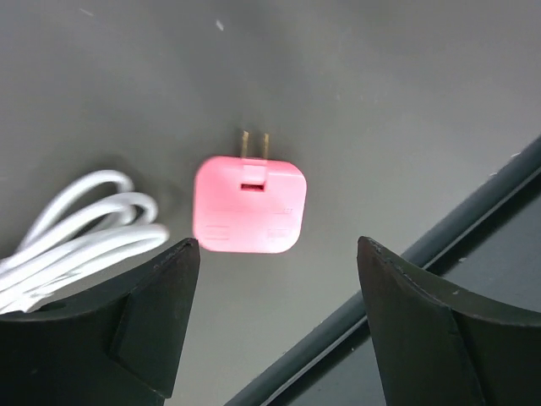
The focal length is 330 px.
- front-most of the point at (387, 127), the point at (40, 85): The point at (40, 85)
- front-most of the point at (190, 168), the point at (455, 286): The point at (455, 286)
- the point at (469, 14) camera depth: 19.5 cm
- the point at (410, 108) depth (from camera): 20.8 cm
